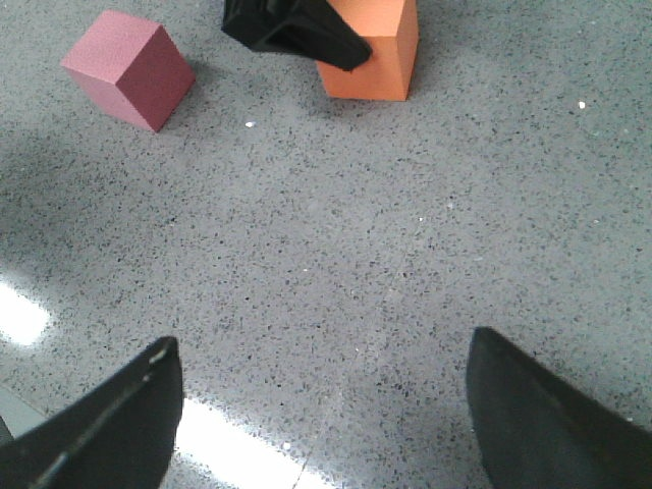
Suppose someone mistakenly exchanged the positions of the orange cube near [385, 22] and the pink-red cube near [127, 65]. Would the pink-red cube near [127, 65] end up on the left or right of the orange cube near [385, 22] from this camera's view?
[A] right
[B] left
[A]
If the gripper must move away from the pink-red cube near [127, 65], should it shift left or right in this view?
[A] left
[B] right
[B]
